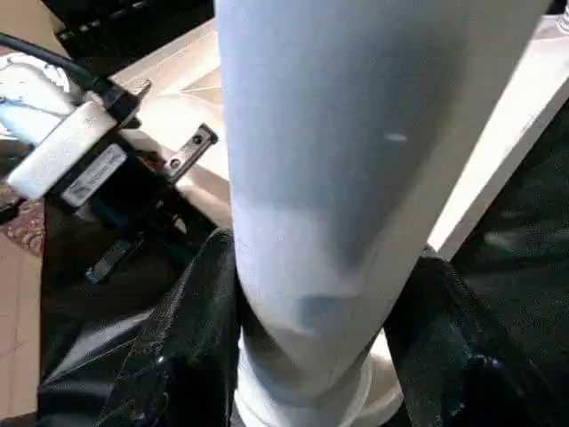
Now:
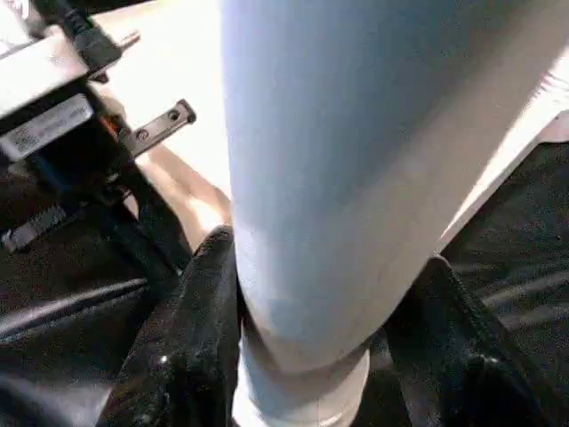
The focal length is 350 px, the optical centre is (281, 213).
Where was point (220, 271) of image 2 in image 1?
on the gripper
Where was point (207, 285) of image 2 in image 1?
on the gripper
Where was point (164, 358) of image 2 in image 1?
on the gripper
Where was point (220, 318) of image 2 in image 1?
on the gripper
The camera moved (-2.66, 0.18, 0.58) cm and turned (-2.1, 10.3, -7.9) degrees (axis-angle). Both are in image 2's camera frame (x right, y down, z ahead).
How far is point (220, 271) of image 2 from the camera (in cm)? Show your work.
Same point in image 1: it moves with the camera, so can't triangulate
Estimated depth ≈ 7.4 cm
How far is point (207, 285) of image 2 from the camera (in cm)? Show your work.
Same point in image 1: it moves with the camera, so can't triangulate
Estimated depth ≈ 7.0 cm
